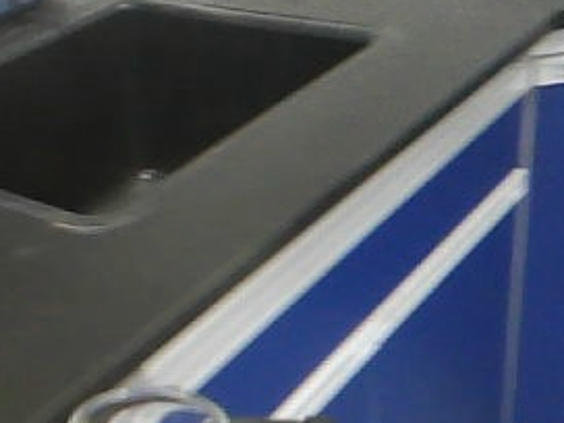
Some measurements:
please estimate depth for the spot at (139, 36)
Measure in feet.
approx. 4.6 ft
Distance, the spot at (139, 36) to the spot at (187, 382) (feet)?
approx. 2.4 ft
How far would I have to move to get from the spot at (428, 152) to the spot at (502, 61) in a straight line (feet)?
approx. 0.4 ft
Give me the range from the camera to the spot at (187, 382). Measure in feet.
approx. 2.7 ft
